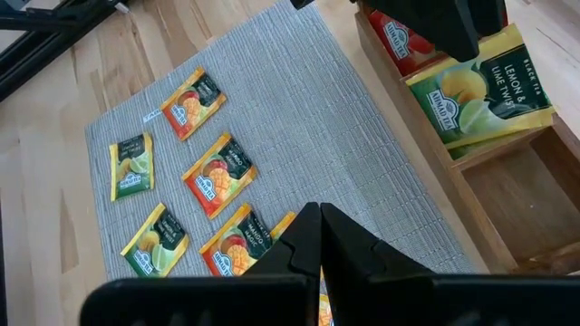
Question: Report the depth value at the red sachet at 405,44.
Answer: Around 0.247 metres.

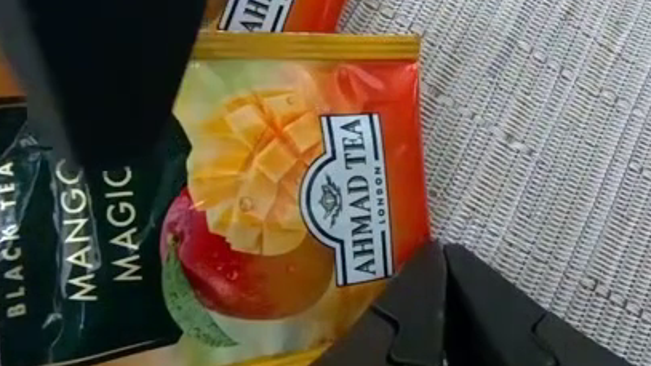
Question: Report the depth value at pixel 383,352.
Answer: Around 0.062 metres.

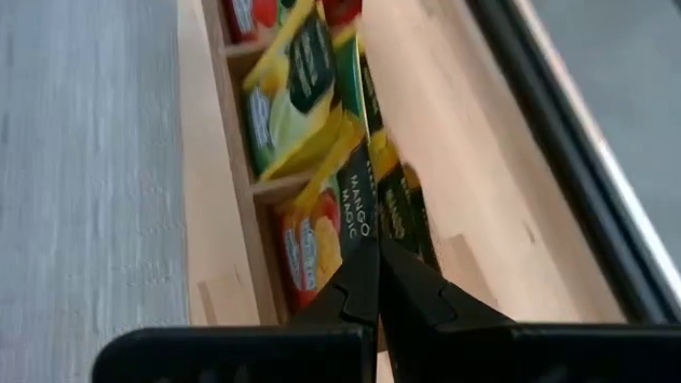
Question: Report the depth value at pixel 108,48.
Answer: Around 0.238 metres.

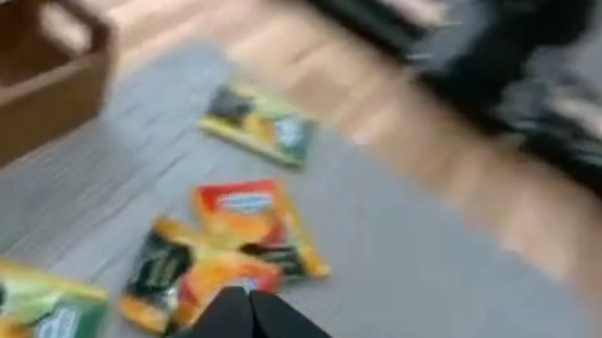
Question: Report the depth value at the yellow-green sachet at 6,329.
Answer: Around 0.254 metres.

